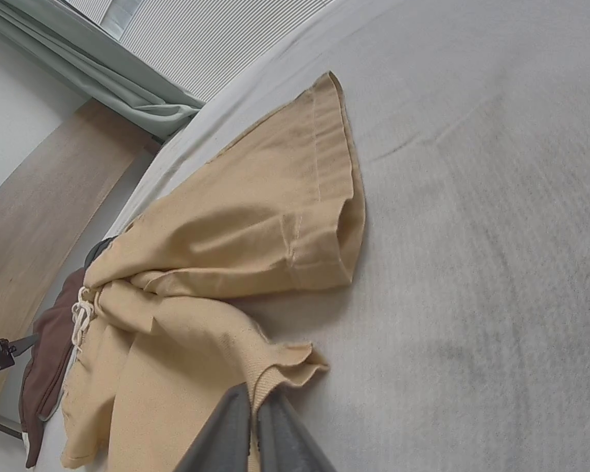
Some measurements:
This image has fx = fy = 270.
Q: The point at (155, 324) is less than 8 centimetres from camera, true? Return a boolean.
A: false
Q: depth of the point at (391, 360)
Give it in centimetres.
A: It's 8.6 centimetres away.
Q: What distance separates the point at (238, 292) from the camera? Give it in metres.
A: 0.121 metres or so.
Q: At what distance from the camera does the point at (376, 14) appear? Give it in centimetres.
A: Estimated at 31.7 centimetres.
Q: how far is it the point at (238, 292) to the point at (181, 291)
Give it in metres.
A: Looks like 0.040 metres.
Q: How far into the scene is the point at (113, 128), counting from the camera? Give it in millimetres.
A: Close to 1075 millimetres.
